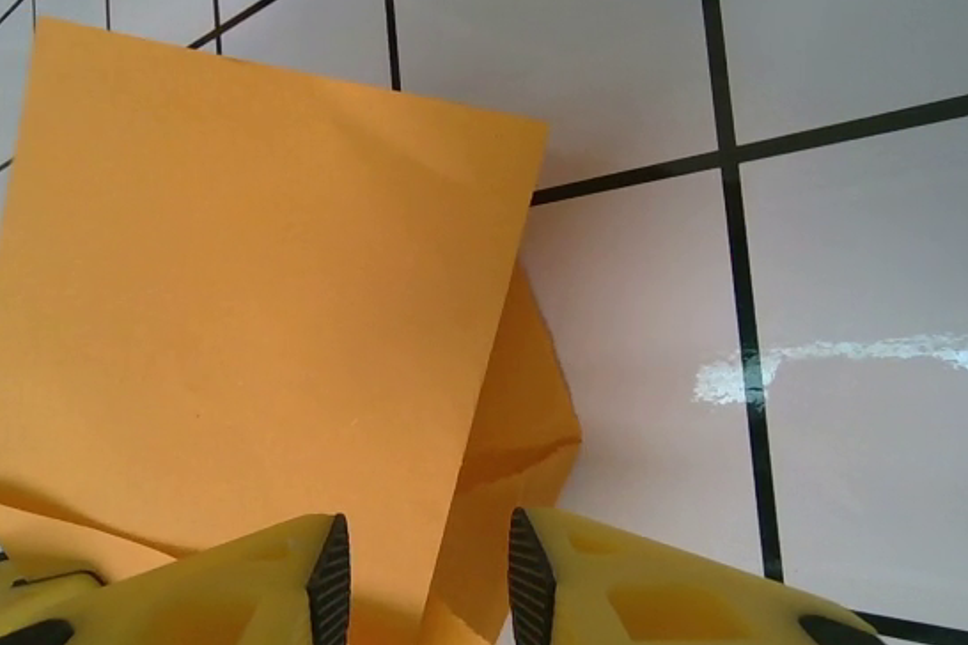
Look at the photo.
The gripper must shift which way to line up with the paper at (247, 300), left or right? Left, judging by the image.
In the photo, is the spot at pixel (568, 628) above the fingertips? No.
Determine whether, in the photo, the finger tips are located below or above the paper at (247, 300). The finger tips appear below the paper at (247, 300) in the photo.
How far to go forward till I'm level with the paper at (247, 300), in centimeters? Roughly 5 cm.
